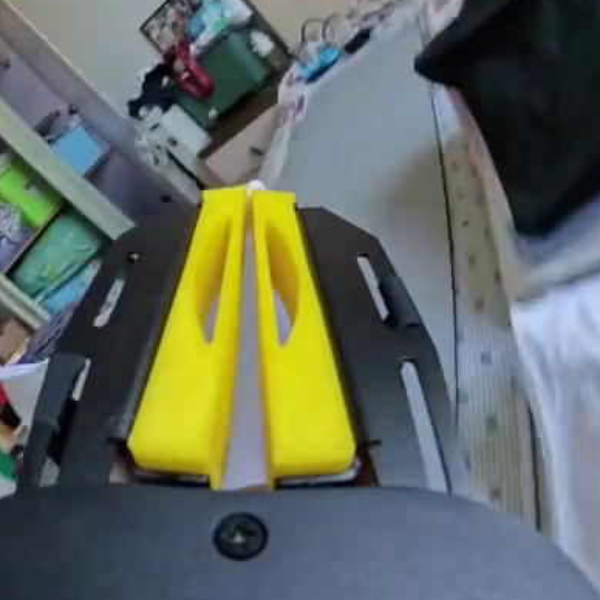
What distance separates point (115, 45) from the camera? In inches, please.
Around 127 in.
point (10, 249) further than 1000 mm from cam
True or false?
True.
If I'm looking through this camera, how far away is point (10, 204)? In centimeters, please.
Around 301 cm.
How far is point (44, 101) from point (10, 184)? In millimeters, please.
Around 1247 mm.
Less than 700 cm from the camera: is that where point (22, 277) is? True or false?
True.
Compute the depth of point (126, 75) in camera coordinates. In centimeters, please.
Around 341 cm.
